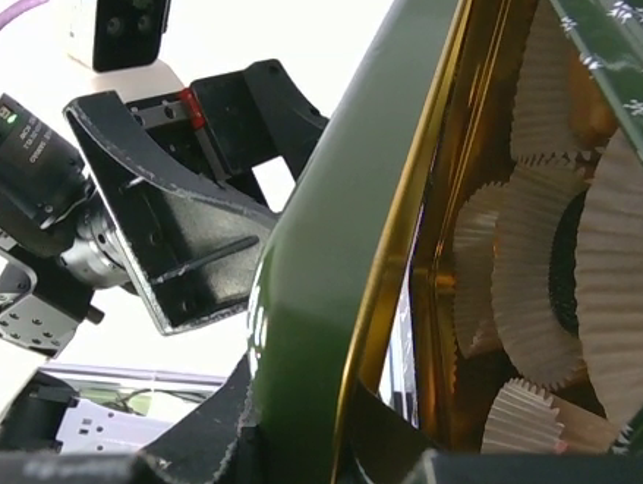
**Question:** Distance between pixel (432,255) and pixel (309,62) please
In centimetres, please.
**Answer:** ~40 centimetres

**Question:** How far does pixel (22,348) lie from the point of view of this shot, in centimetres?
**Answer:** ~38 centimetres

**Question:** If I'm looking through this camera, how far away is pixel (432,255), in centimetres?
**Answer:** ~29 centimetres

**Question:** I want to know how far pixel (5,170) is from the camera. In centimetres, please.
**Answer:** ~28 centimetres

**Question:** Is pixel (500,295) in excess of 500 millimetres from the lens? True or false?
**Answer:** false

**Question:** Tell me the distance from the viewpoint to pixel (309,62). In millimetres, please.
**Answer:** ~633 millimetres

